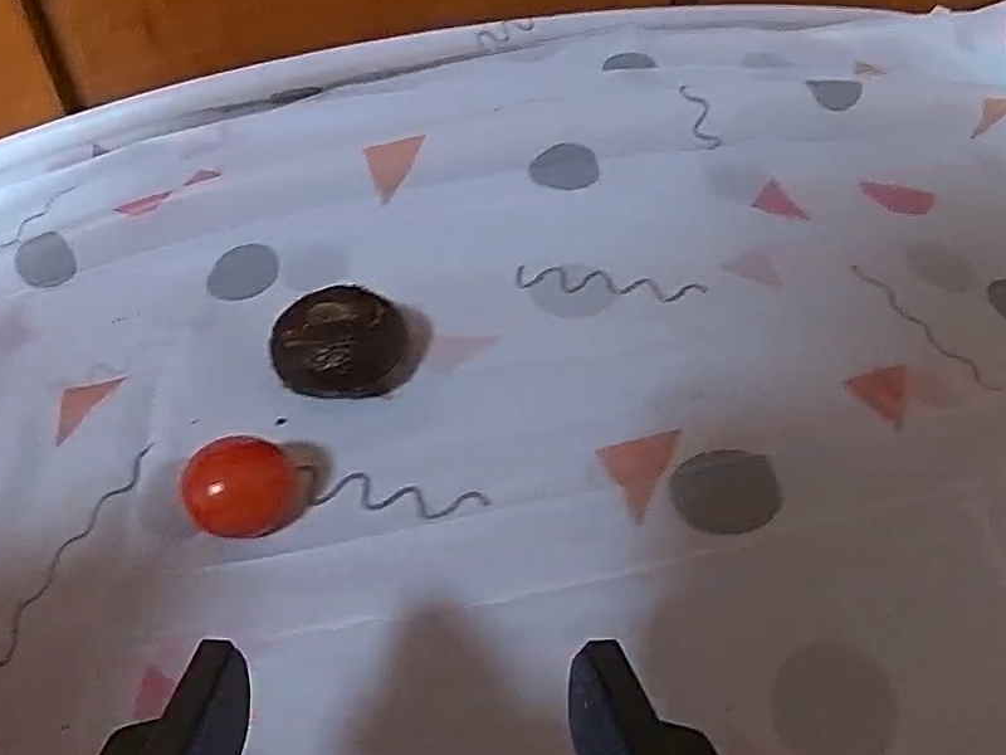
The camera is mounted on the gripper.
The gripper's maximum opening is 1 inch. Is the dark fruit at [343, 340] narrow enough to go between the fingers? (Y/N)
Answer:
N
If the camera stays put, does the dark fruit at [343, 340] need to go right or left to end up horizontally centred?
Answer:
right
